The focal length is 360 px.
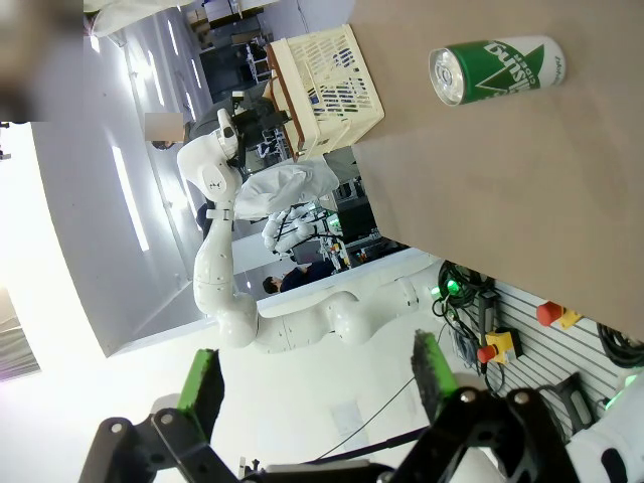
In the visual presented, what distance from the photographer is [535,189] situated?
0.379m

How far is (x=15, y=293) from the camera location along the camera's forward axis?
1.778 metres

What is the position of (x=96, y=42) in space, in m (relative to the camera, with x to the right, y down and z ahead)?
(-2.452, -2.247, 2.886)

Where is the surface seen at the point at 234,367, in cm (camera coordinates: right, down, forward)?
(-51.6, 69.8, 201.3)

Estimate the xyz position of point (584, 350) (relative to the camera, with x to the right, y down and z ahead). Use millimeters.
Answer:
(480, 185, 518)

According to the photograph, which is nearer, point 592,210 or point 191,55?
point 592,210

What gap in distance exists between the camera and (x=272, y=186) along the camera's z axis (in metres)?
1.978

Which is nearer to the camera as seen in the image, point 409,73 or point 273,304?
point 409,73

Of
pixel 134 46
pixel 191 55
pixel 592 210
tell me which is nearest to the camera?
pixel 592 210

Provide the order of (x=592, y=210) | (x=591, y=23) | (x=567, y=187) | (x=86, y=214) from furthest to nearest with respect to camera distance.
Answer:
(x=86, y=214)
(x=567, y=187)
(x=592, y=210)
(x=591, y=23)

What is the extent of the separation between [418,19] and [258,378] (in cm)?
200.5

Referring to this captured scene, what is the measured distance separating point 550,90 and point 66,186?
2695 mm

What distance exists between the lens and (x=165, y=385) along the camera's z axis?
197.2cm

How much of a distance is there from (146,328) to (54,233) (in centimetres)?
113.7

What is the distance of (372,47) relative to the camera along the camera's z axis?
0.683 metres

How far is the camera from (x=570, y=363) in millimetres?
569

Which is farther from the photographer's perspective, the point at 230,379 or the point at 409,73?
the point at 230,379

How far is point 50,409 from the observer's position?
188.5 cm

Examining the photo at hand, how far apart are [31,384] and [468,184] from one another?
9.468ft

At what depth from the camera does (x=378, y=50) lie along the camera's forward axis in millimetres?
666

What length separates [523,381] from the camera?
76.5 centimetres

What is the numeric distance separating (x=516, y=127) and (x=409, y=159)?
14.83 inches

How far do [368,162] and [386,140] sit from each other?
0.710 feet
